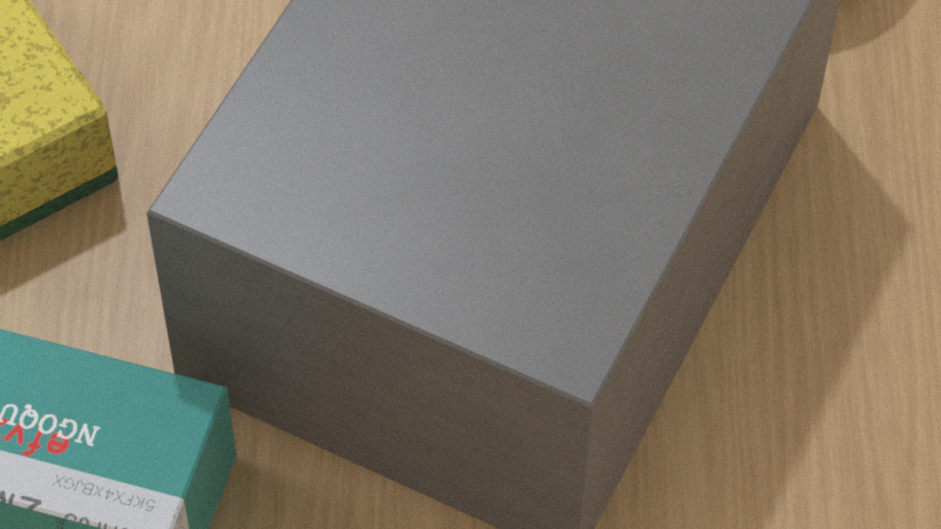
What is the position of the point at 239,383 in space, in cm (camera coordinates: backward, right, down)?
(-70.8, -6.3, 3.2)

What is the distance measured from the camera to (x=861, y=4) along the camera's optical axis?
801 millimetres

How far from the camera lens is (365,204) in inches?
25.77

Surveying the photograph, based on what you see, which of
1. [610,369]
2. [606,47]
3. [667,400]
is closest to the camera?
[610,369]

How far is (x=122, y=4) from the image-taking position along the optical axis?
2.617 feet

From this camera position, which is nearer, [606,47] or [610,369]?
[610,369]

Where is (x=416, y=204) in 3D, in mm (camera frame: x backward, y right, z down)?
(-655, -14, -15)

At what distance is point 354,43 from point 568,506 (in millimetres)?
133

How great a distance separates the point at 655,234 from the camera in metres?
0.651

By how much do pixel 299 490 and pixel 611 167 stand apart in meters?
0.129

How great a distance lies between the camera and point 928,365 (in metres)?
0.733

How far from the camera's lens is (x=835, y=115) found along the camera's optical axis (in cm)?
77.9

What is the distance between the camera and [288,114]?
66.9cm

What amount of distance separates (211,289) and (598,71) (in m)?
0.115

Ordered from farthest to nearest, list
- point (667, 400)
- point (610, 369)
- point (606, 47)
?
point (667, 400), point (606, 47), point (610, 369)

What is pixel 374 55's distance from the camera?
0.679 m

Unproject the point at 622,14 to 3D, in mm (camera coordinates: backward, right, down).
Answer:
(-687, 40, -66)

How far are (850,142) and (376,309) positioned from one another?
0.647 feet

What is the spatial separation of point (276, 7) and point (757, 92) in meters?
0.185

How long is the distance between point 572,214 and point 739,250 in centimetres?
10.9

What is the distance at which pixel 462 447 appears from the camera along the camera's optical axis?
67.5 centimetres

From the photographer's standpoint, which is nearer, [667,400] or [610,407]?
[610,407]
